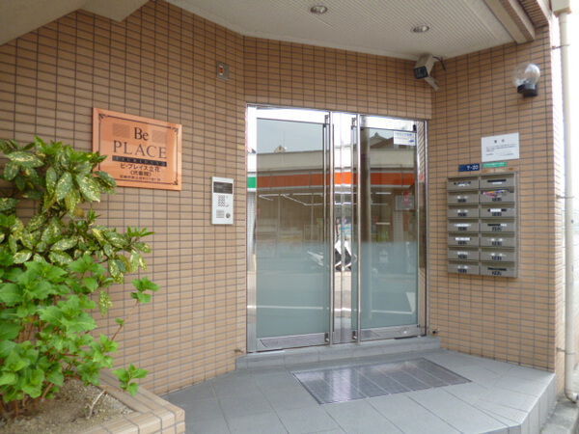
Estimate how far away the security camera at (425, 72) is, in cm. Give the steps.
Endpoints: (432, 55), (432, 89)
Actual size ≈ 30.3 cm
Size in pixels = 89 − 55 = 34 px
Focal length ≈ 400 px
Depth = focal length × actual size / size in pixels = 400 × 30.3 / 34 = 356.5 cm
